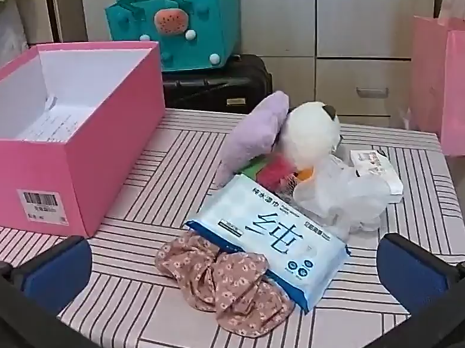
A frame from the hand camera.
On screen, is the glossy wipes pack positioned down or up compared with the purple plush at x=255, y=137?
(1) up
(2) down

(2) down

camera fixed. does the white plush at x=312, y=131 move left or right to get centred horizontally?
(1) right
(2) left

(2) left

In terms of the image's left and right, which way does the pink box at x=46, y=167 go to reach the white plush at x=312, y=131?
(1) left
(2) right

(2) right

The pink box at x=46, y=167 doesn't move. Which way, right or left, does the purple plush at x=255, y=137 need to travel in the image to reach it?
(1) right
(2) left

(2) left

For the crumpled floral scrunchie to end up at the pink box at x=46, y=167, does it shift right or left?
(1) right
(2) left

(2) left

Where the glossy wipes pack at x=273, y=232 currently is, that's where the white plush at x=312, y=131 should go; what's the move in the camera's left/right, up/down and forward/back directions?
(1) left: 52 mm; down: 85 mm; back: 112 mm
(2) right: 52 mm; up: 85 mm; back: 112 mm
(3) right: 52 mm; down: 85 mm; back: 112 mm
(4) left: 52 mm; up: 85 mm; back: 112 mm

(1) left: 52 mm; down: 85 mm; back: 112 mm

Is the white plush at x=312, y=131 positioned nearer to the camera than the crumpled floral scrunchie, or farther away from it? Choose closer or farther.
(1) closer
(2) farther

(2) farther

